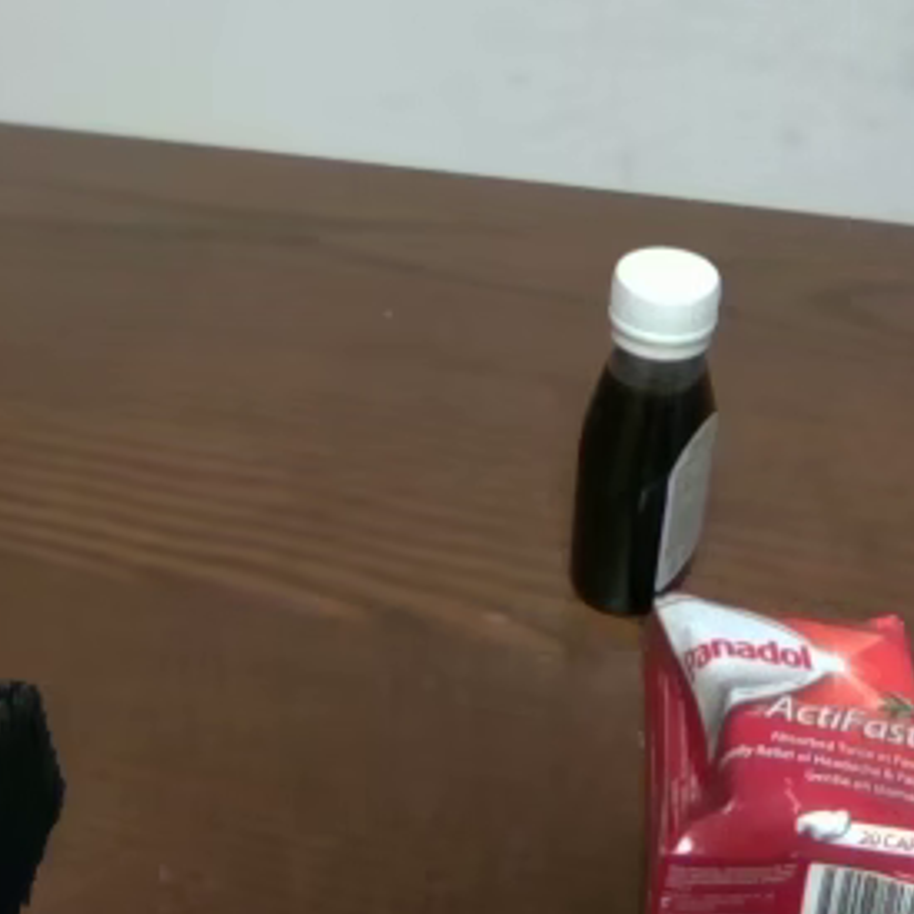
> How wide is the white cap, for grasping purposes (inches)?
1.1in.
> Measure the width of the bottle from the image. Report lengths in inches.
1.5in.
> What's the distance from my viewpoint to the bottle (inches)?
12.2in.
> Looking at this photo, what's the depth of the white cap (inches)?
11.6in.
